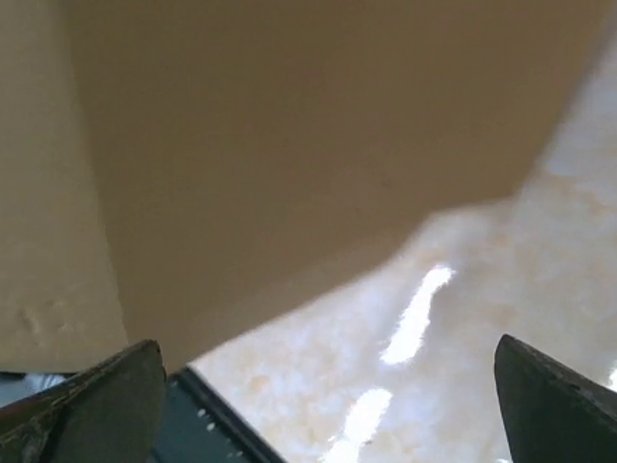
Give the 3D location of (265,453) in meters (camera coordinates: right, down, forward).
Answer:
(-0.032, 0.166, 0.408)

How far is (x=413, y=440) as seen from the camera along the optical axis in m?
0.34

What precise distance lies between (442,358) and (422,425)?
0.04 meters

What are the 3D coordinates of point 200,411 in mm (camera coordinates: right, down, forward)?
(-90, 149, 459)

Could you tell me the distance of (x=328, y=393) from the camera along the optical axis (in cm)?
39.0

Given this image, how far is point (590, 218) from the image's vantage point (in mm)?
316

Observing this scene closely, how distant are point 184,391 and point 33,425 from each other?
0.41 metres

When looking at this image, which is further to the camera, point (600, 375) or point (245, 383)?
point (245, 383)

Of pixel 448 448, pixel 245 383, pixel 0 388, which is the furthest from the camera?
pixel 0 388

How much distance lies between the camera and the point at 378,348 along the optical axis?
0.38 meters

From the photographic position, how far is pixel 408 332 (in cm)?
36.6

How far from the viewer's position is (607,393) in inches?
3.94

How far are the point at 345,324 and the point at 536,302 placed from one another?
136 millimetres

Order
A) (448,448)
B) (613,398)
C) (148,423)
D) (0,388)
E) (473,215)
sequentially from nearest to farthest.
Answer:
(613,398), (148,423), (448,448), (473,215), (0,388)

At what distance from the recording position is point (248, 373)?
0.44m

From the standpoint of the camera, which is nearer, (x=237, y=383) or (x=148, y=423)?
(x=148, y=423)

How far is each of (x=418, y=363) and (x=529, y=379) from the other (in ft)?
0.79

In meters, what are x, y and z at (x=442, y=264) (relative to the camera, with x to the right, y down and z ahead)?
(0.089, 0.022, 0.365)

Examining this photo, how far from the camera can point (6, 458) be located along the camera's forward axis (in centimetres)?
7.8

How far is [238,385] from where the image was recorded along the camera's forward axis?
445 millimetres

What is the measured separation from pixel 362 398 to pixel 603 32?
281 millimetres

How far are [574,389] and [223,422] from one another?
0.38 m

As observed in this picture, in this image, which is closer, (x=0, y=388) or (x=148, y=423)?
(x=148, y=423)
